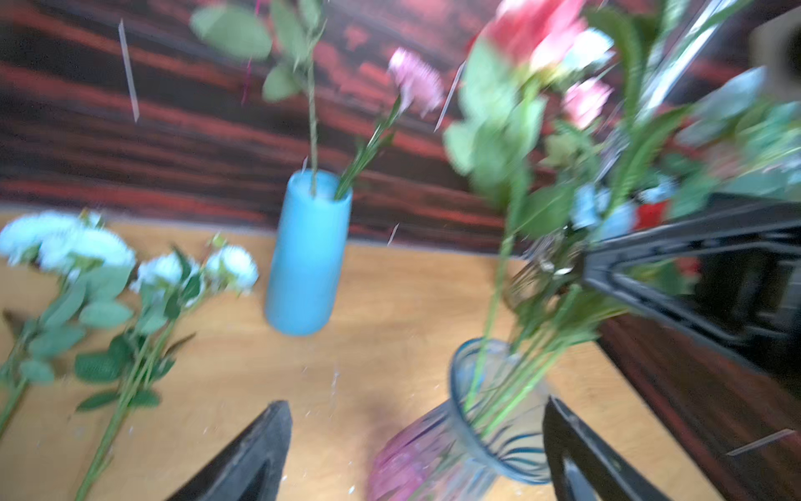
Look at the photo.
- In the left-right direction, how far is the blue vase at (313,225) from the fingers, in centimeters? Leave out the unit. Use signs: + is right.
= -11.1
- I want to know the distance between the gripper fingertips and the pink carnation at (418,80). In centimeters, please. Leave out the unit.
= 30.4
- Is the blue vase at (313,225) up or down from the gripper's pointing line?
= down
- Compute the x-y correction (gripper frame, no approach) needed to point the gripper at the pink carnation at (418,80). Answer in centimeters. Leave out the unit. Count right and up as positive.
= (0.9, 10.7)
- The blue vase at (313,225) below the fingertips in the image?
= no
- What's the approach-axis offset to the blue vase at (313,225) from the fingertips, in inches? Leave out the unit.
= 9.4
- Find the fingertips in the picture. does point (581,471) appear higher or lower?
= lower
